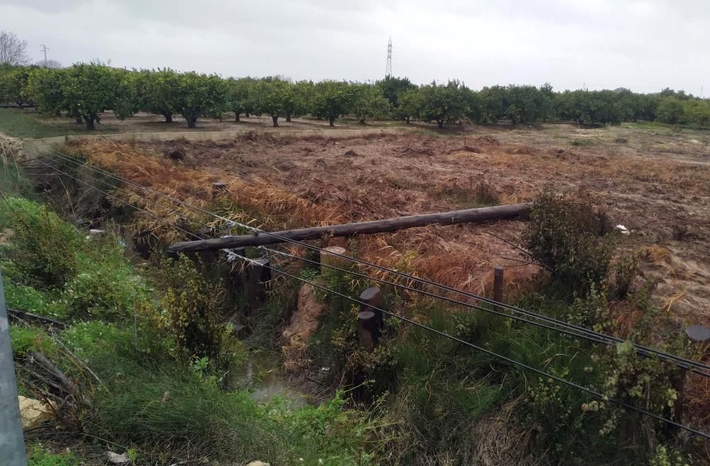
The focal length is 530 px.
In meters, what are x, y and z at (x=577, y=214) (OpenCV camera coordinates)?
(2.64, -0.22, 6.27)

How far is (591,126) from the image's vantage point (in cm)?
3338

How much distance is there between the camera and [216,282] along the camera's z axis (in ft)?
26.0

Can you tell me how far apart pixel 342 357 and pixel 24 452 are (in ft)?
12.8

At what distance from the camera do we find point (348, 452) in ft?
14.2

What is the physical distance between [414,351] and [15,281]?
545 cm

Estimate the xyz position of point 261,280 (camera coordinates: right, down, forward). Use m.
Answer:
(-1.33, 0.68, 7.53)

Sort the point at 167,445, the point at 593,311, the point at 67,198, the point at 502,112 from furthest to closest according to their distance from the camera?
the point at 502,112
the point at 67,198
the point at 593,311
the point at 167,445

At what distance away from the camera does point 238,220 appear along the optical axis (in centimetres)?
875

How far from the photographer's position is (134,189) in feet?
36.6

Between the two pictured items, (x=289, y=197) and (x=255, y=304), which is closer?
(x=255, y=304)

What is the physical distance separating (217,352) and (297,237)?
2.50 meters

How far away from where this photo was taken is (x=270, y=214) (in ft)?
29.2

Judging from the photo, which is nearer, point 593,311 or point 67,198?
point 593,311

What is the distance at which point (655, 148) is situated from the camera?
20.3 metres

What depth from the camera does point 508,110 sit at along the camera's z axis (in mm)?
30297

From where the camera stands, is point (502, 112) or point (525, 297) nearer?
point (525, 297)

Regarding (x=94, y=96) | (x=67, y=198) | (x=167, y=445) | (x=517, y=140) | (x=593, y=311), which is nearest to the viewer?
(x=167, y=445)

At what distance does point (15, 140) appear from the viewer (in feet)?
49.2

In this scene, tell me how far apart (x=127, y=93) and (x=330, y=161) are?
9.17 meters

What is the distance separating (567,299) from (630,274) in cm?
72

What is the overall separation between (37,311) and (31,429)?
2897 millimetres

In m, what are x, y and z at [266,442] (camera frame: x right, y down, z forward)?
(-0.65, 1.54, 3.89)
